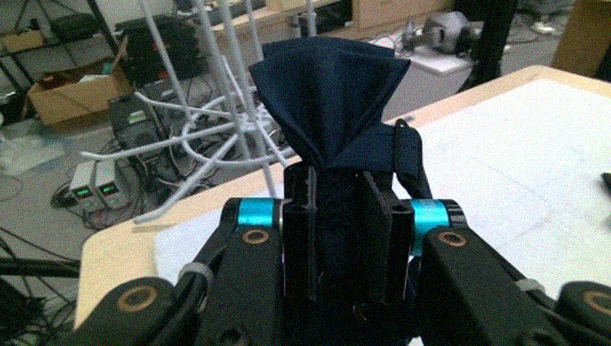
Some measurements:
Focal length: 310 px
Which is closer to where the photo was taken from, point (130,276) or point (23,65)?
Point (130,276)
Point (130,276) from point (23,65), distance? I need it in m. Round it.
Roughly 2.7 m
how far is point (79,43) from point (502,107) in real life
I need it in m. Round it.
Roughly 2.8 m
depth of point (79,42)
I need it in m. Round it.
Roughly 2.3 m
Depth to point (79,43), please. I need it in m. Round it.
Roughly 2.3 m
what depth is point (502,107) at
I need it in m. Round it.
Roughly 0.6 m
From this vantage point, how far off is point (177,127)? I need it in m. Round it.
Roughly 1.6 m
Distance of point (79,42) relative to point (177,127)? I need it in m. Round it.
Roughly 1.5 m
